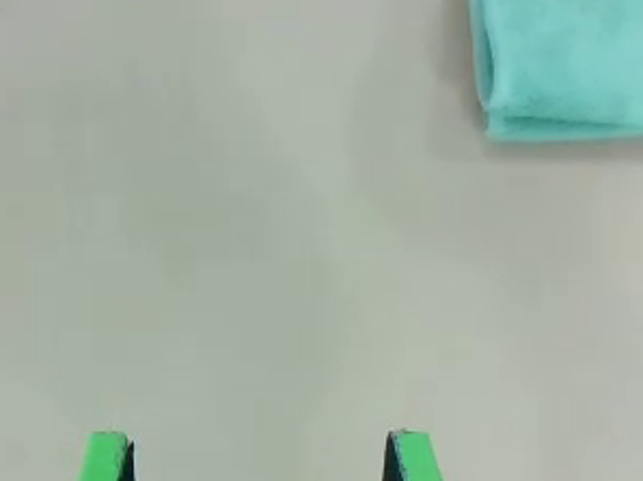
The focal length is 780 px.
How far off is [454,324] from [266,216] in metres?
0.120

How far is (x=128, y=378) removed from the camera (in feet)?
1.431

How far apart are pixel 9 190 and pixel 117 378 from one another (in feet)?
0.408

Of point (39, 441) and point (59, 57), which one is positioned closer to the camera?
point (59, 57)

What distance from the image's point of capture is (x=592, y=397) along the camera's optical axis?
17.42 inches

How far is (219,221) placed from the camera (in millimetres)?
419

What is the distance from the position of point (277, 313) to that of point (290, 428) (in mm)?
69

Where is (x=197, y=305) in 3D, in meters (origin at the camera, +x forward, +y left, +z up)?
(0.428, 0.068, -0.036)

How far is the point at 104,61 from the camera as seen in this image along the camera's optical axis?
40.1cm

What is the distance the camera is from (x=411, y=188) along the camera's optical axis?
41.8 cm

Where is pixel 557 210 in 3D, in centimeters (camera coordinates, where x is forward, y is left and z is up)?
(42.1, -13.1, 1.7)

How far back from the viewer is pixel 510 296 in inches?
16.92

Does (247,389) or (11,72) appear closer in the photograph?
(11,72)

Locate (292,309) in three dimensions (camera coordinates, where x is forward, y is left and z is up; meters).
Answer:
(0.430, 0.016, -0.038)

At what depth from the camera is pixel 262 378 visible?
1.435ft

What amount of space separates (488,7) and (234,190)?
16.4cm

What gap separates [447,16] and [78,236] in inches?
9.18

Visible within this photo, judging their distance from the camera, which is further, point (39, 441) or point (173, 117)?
point (39, 441)

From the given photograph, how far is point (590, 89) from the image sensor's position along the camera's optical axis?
38.0cm

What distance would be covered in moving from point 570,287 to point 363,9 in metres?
0.190

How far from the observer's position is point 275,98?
40.7cm
